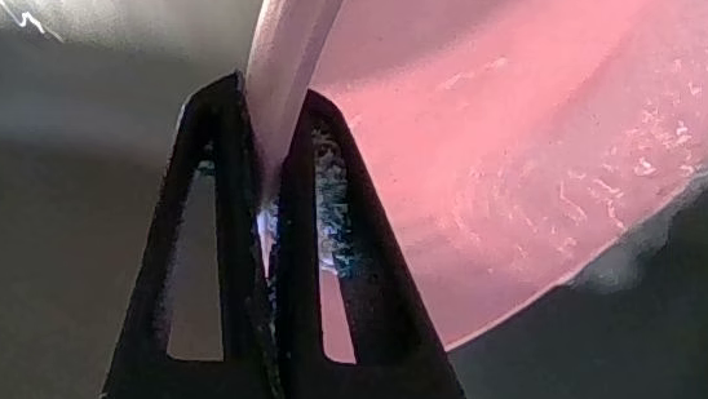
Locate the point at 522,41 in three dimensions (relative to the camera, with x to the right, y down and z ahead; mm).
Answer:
(33, -32, 179)

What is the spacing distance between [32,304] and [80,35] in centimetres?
12.0

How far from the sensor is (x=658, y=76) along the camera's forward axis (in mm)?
212

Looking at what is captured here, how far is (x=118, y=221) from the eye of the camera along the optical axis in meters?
0.344

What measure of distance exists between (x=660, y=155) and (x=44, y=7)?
0.239 meters

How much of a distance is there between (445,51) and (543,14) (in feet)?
0.087

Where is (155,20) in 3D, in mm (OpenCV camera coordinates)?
(-86, -78, 354)

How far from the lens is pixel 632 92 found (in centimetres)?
20.9

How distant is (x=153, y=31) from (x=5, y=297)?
133mm

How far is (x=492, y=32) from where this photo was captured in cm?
17.2

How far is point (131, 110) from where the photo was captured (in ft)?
1.208

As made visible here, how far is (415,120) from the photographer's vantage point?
0.169 meters

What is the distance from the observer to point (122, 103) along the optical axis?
1.199 feet

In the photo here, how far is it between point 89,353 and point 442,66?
0.186 meters

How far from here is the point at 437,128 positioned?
17.4cm

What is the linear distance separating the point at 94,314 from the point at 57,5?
131 millimetres

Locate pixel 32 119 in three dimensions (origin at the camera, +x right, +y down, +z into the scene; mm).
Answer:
(-141, -35, 351)

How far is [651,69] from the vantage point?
210 mm
